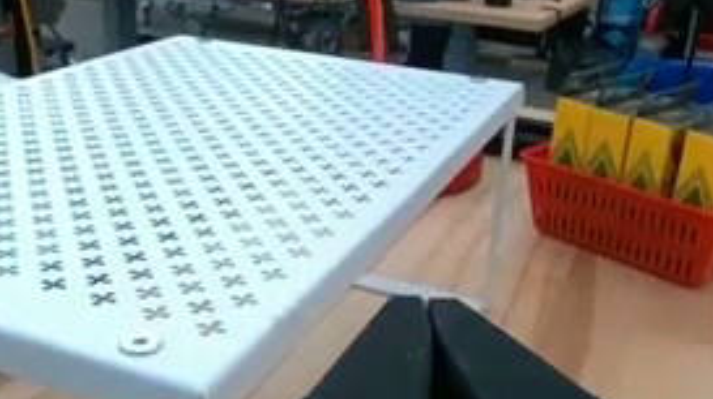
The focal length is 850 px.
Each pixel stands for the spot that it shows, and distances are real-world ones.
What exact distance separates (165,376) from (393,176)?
0.149 m

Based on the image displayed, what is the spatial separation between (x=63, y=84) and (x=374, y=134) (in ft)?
0.526

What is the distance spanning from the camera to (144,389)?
18.7cm

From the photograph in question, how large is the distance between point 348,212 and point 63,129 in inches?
5.49

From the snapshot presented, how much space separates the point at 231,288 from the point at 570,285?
360 millimetres

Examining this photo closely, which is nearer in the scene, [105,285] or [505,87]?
[105,285]

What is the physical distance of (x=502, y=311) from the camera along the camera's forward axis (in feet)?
1.655

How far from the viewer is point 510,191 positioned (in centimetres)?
69.8

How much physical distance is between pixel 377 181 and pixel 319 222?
0.046 meters

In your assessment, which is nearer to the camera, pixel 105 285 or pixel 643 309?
pixel 105 285

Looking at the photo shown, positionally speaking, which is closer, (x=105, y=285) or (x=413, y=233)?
(x=105, y=285)

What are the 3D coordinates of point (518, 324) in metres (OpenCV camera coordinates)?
(0.094, 0.073, 0.492)

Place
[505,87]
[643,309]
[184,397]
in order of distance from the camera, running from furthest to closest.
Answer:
[643,309] → [505,87] → [184,397]

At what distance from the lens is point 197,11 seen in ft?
9.831

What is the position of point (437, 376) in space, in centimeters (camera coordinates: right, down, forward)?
(0.8, 1.8, 8.7)

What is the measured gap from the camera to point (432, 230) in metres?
0.613

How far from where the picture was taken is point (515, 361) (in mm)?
85

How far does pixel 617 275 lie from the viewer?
558 millimetres

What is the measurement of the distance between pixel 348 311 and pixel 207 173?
0.675 ft

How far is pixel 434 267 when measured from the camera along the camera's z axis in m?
0.557

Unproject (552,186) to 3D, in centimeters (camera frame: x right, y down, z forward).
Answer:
(13.8, -0.9, 59.9)

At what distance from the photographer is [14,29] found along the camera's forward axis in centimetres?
274.9

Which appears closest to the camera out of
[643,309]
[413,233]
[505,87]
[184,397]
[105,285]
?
[184,397]
